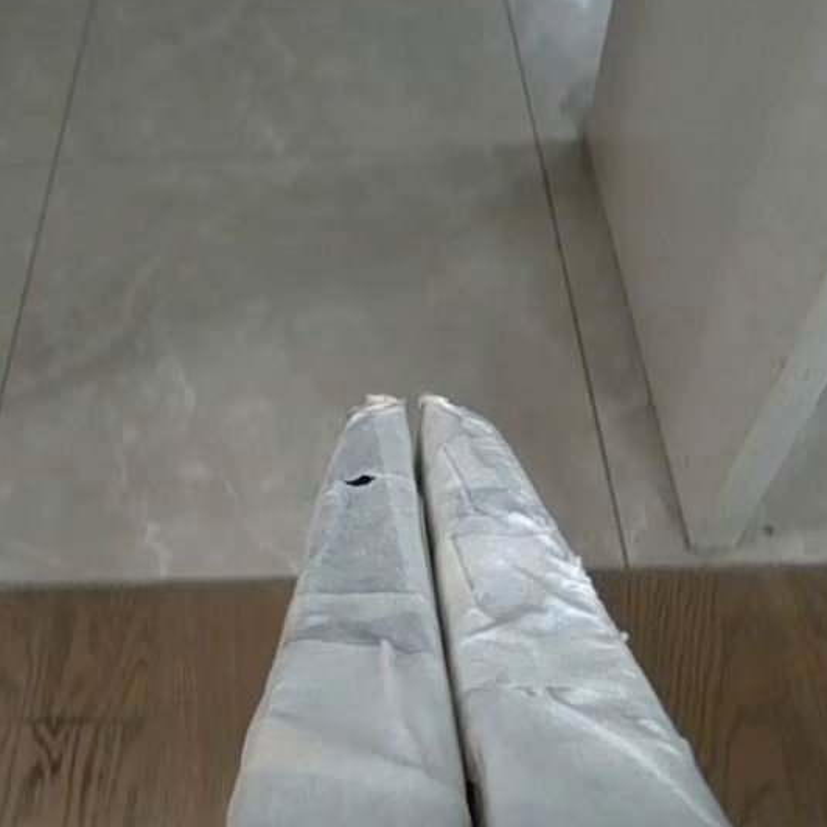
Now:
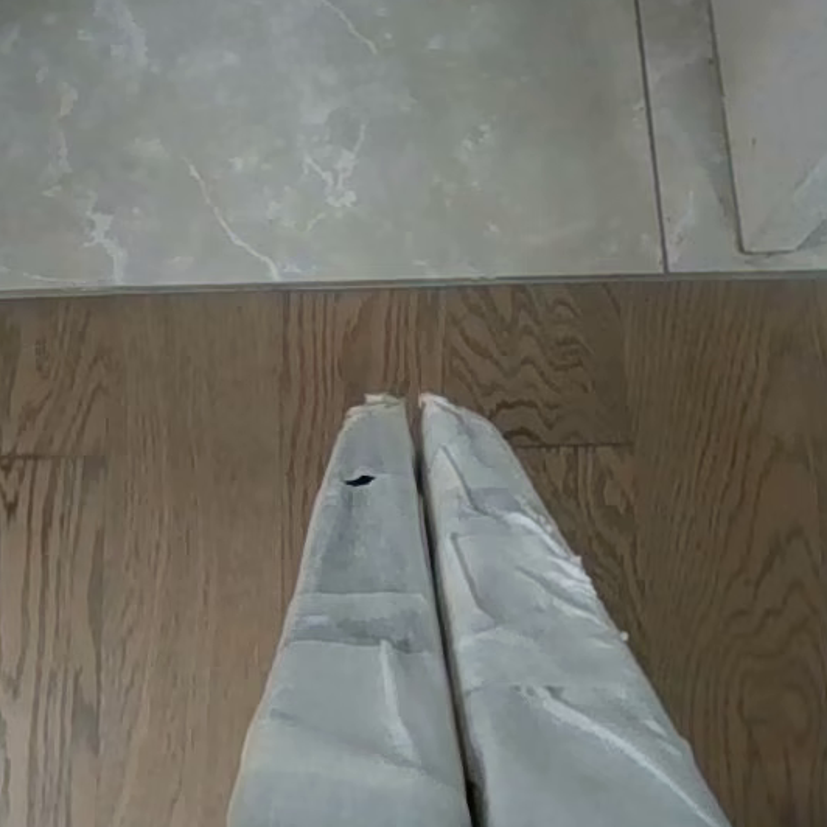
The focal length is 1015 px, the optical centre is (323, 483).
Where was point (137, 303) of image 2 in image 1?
[177, 592]
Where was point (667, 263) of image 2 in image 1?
[627, 559]
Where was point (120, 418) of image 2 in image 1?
[157, 688]
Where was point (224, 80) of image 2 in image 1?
[256, 422]
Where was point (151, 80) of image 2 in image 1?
[197, 422]
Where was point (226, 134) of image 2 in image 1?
[256, 462]
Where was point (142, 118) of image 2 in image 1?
[188, 450]
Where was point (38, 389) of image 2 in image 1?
[87, 662]
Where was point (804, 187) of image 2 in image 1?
[726, 489]
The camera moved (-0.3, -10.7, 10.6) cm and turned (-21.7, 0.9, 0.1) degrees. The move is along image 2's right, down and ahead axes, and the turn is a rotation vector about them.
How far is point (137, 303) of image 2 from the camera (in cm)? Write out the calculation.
Match in image 1: (177, 592)
Lens distortion: small
Without the rotation = (177, 592) rotated by (21.7, -0.9, -0.1) degrees = (155, 200)
Parallax in y = 200 - 303 = -103 px
Pixels from centre = 200 - 483 = -283 px
Depth = (focal length * move down - pixels from centre * move ahead) / parallax = (1015 * (-10.7) - (-283) * 10.6) / (-103) = (-10860.5 - (-2999.8)) / (-103) = -7860.7 / (-103) = 76.3 cm
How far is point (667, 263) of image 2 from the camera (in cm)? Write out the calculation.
Match in image 1: (627, 559)
Lens distortion: small
Without the rotation = (627, 559) rotated by (21.7, -0.9, -0.1) degrees = (623, 165)
Parallax in y = 165 - 263 = -98 px
Pixels from centre = 165 - 483 = -318 px
Depth = (focal length * move down - pixels from centre * move ahead) / parallax = (1015 * (-10.7) - (-318) * 10.6) / (-98) = (-10860.5 - (-3370.8)) / (-98) = -7489.7 / (-98) = 76.4 cm
